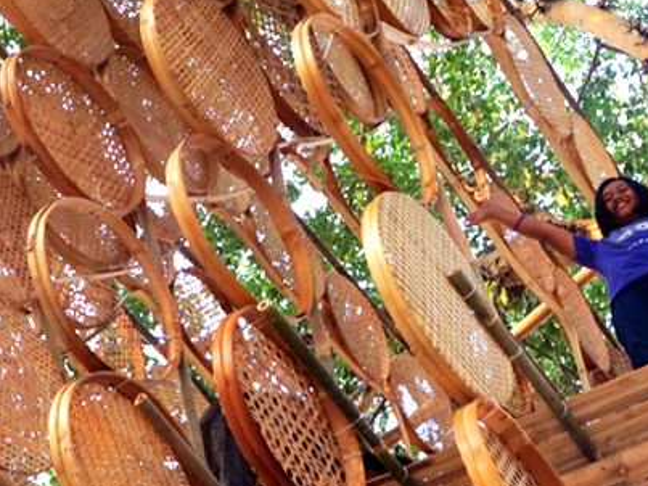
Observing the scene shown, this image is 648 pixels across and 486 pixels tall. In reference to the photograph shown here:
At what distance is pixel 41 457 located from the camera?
3169 mm

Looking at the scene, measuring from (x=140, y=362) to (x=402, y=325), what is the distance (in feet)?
4.52

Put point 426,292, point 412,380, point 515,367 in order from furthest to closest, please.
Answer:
point 412,380, point 515,367, point 426,292

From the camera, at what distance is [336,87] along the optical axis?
3355 millimetres

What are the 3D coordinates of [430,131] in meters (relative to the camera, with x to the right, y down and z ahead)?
(0.22, -0.23, 3.51)

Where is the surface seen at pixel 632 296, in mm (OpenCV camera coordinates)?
(697, 122, 3819)

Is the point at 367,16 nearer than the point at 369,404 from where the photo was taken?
Yes

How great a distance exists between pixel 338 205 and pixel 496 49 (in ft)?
3.04

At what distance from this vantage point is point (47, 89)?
356 cm

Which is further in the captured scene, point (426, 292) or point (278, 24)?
point (278, 24)

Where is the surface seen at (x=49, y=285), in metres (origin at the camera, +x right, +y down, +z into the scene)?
(-0.48, 0.07, 3.06)

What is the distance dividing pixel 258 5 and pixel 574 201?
288 cm

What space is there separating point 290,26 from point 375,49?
22.4 inches

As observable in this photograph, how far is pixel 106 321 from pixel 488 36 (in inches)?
50.3

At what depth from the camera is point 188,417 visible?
3226mm

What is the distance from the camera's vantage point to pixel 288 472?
2774 millimetres

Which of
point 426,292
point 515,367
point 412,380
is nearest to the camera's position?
point 426,292

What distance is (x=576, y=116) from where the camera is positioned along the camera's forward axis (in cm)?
466

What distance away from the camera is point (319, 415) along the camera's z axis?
2975 millimetres

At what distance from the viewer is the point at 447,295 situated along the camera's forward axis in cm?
283

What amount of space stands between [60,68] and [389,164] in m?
3.13

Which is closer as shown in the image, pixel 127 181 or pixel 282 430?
pixel 282 430

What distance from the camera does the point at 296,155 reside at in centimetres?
364
